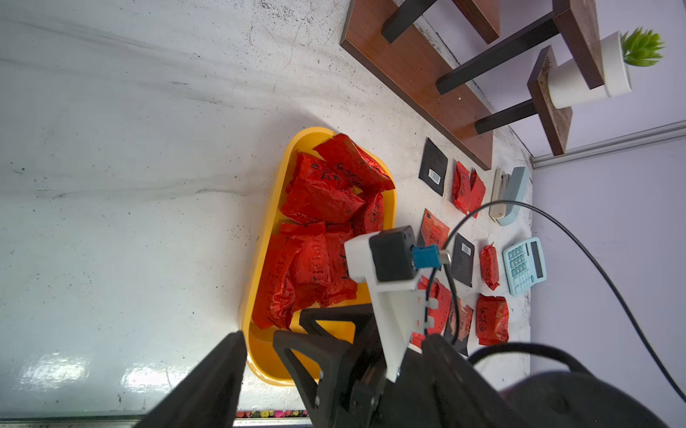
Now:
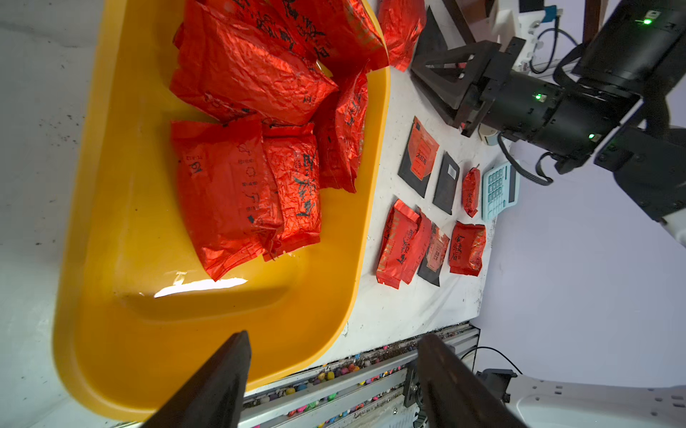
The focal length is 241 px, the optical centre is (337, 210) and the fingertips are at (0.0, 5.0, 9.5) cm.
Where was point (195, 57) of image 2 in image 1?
[294, 197]
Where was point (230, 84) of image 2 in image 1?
[309, 207]
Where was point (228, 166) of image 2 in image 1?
[306, 248]
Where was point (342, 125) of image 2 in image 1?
[368, 222]
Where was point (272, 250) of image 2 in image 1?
[324, 301]
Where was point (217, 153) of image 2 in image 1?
[302, 241]
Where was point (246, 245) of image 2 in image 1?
[309, 296]
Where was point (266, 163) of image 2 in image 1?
[326, 247]
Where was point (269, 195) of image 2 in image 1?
[326, 265]
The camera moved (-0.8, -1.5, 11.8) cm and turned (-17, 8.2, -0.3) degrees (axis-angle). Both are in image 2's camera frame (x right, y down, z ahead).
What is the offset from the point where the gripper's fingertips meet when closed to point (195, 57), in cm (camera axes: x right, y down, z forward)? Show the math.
Same point in image 1: (294, 197)
Lens distortion: small, but non-square pixels can throw off triangulation
Estimated depth ≈ 13.2 cm
Right of the camera ≈ -7.8 cm
Down from the camera ≈ -7.9 cm
Offset = (right, down, depth) - fingertips = (-7.8, -7.9, 13.2) - (0.0, 5.0, 9.5) = (-7.8, -12.9, 3.7) cm
Between the fingers? no
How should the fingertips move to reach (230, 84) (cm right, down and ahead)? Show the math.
Same point in image 1: (309, 207)
Lens distortion: small, but non-square pixels can throw off triangulation
Estimated depth ≈ 14.1 cm
Right of the camera ≈ -6.2 cm
Down from the camera ≈ -6.9 cm
Offset = (right, down, depth) - fingertips = (-6.2, -6.9, 14.1) - (0.0, 5.0, 9.5) = (-6.2, -11.9, 4.6) cm
Between the fingers? no
